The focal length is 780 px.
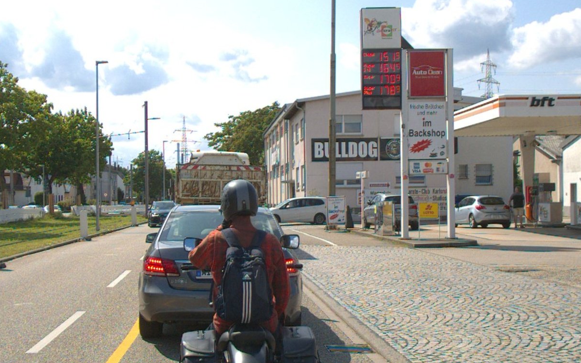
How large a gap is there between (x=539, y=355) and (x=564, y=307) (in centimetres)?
306

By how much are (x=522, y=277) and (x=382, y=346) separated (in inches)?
262

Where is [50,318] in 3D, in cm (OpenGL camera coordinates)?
(-318, -173, -1007)

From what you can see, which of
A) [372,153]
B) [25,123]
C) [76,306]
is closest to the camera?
[76,306]

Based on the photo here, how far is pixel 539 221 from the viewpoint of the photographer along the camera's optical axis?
121 feet

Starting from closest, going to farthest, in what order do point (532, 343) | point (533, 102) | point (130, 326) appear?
point (532, 343), point (130, 326), point (533, 102)

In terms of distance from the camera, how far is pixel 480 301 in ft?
36.7

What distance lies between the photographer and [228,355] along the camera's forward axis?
4584 mm

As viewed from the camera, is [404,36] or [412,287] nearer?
[412,287]

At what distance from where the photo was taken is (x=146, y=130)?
69.3 metres

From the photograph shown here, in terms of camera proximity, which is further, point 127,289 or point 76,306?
point 127,289

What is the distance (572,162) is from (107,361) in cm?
4720

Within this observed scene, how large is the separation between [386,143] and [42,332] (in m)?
42.6

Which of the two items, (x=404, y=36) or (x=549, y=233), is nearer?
(x=404, y=36)

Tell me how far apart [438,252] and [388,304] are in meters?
10.2

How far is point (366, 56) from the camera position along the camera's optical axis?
25.9 metres

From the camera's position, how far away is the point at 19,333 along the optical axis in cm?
889

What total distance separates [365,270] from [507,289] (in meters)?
4.49

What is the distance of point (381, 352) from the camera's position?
8.21 meters

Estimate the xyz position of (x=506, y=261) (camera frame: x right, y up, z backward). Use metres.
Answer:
(4.86, -1.74, -17.89)

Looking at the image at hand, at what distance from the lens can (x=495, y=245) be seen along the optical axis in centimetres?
2401

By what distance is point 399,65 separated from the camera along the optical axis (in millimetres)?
26034

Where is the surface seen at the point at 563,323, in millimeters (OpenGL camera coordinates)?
(3154, -1570, -9203)
